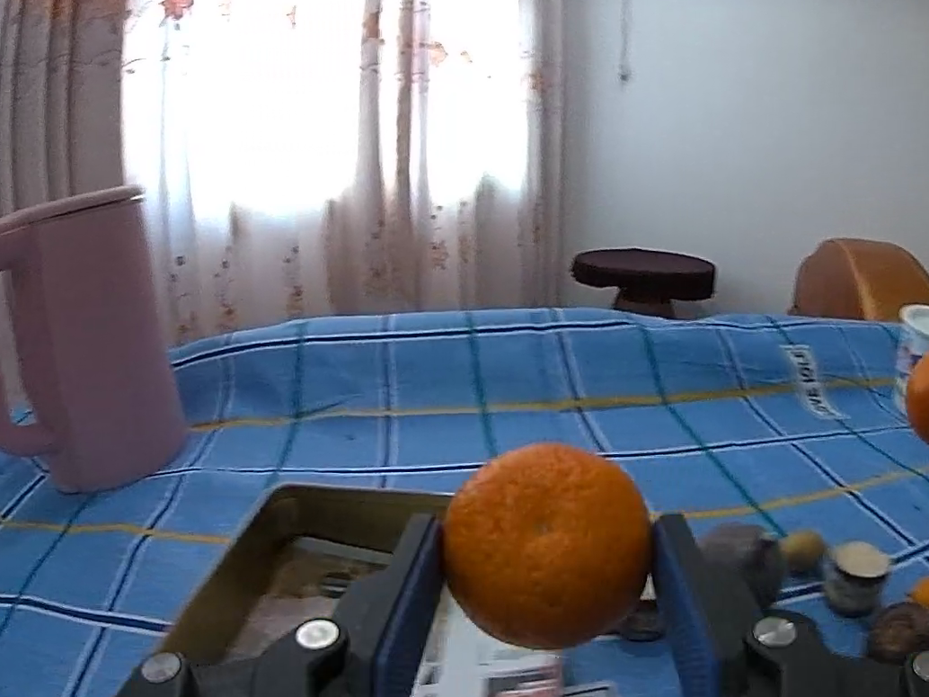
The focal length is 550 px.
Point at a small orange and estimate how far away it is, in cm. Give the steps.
Position in the image: (550, 527)
Edge pixels: (444, 546), (650, 546)
Apparent size = 650 − 444 = 206 px
Actual size ≈ 4.3 cm
Depth = focal length × actual size ÷ apparent size = 550 × 4.3 ÷ 206 = 11.5 cm
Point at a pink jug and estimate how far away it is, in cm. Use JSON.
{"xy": [95, 369], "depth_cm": 29.3}
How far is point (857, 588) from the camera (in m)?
0.23
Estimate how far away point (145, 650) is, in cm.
18.8
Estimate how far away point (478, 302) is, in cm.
217.4
